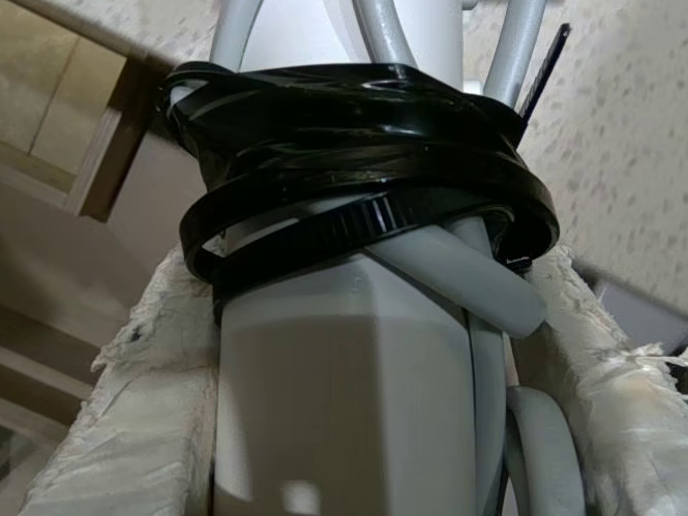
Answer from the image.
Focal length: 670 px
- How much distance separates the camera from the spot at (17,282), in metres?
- 0.764 metres
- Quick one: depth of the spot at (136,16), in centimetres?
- 22.6 centimetres
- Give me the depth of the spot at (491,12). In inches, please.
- 9.5 inches
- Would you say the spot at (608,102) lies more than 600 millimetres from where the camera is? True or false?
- false
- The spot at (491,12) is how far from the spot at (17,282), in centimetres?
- 69.5 centimetres
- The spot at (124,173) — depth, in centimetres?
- 76.1 centimetres
